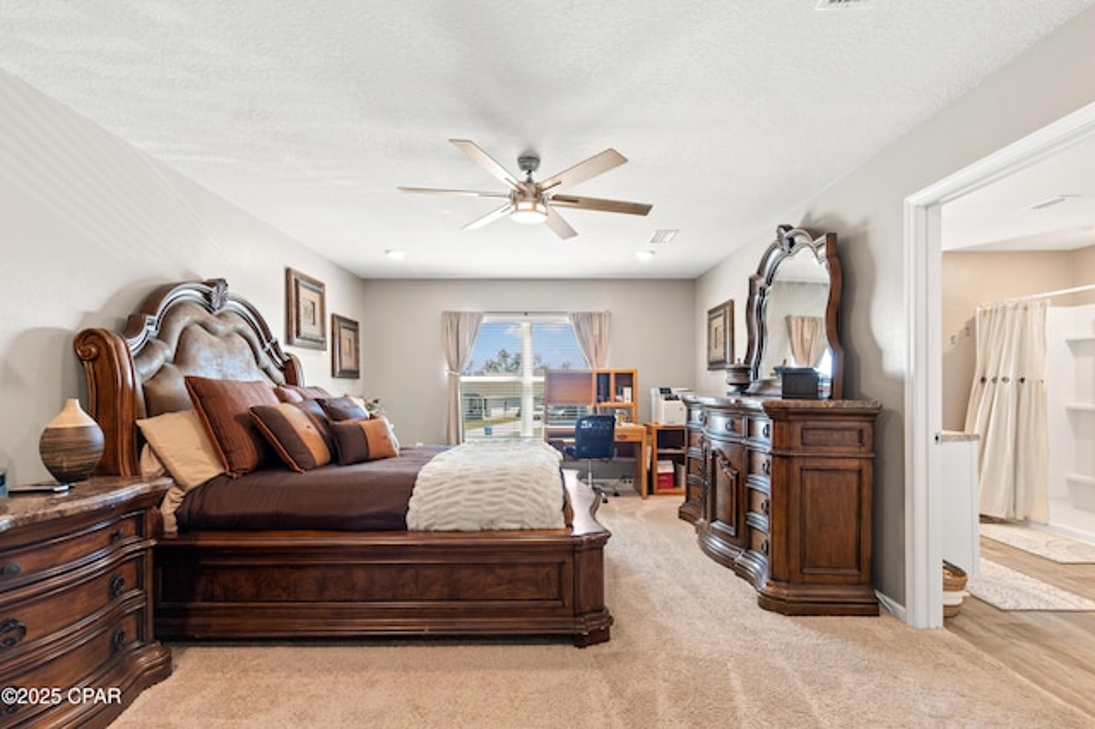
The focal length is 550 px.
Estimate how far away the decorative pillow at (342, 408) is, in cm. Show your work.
Opposite edges: (314, 400), (369, 417)
Actual span ≈ 37.0 cm
Span in the image = √((369 − 314)² + (417 − 400)²) = 58 px
Depth = focal length × actual span / span in the image = 550 × 37.0 / 58 = 350.9 cm
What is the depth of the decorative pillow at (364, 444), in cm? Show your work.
Opposite edges: (334, 445), (395, 435)
Actual span ≈ 35.5 cm
Span in the image = √((395 − 334)² + (445 − 435)²) = 62 px
Depth = focal length × actual span / span in the image = 550 × 35.5 / 62 = 314.9 cm
